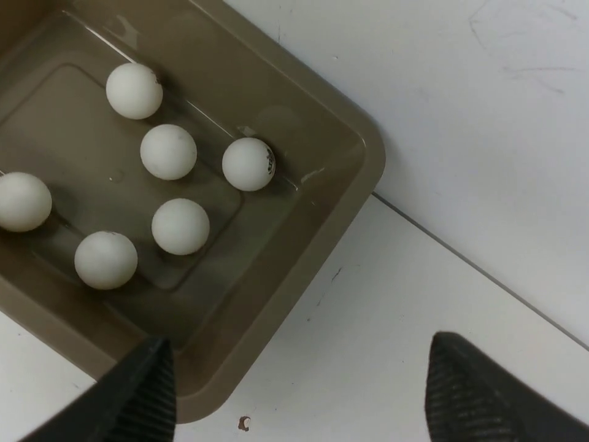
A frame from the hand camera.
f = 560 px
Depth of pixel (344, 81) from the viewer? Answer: 37.4 cm.
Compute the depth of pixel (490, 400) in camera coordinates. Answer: 8.8 cm.
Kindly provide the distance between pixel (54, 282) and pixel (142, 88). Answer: 15.2 cm.
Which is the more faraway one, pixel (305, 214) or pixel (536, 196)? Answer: Pixel (305, 214).
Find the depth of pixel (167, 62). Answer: 43.4 cm.
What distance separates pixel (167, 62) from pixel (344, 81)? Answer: 14.8 cm.
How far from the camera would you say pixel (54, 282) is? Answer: 37.7 cm.
